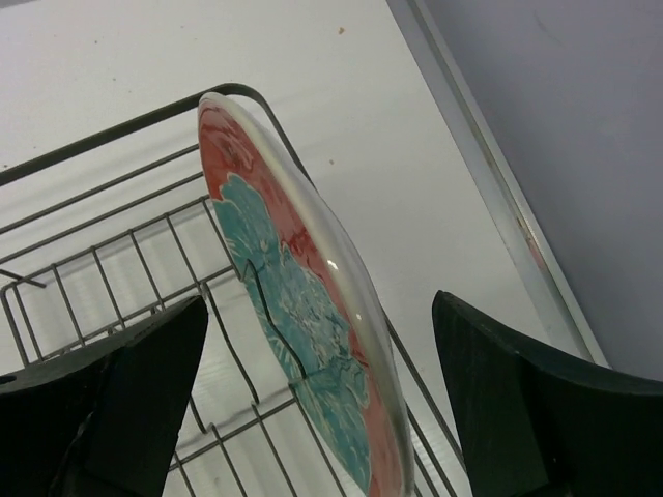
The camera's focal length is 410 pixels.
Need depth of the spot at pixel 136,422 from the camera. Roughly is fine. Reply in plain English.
The distance between the lens and the spot at pixel 136,422 is 0.10 metres.
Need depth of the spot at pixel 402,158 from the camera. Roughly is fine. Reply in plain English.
The distance between the lens and the spot at pixel 402,158 is 0.37 metres.
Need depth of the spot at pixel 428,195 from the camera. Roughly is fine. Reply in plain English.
The distance between the lens and the spot at pixel 428,195 is 0.36 metres.
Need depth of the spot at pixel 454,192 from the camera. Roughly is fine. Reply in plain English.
The distance between the lens and the spot at pixel 454,192 is 0.36 metres.
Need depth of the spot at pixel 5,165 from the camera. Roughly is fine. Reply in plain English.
The distance between the lens and the spot at pixel 5,165 is 0.34 metres.
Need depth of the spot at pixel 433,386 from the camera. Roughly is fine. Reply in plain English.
The distance between the lens and the spot at pixel 433,386 is 0.32 metres.
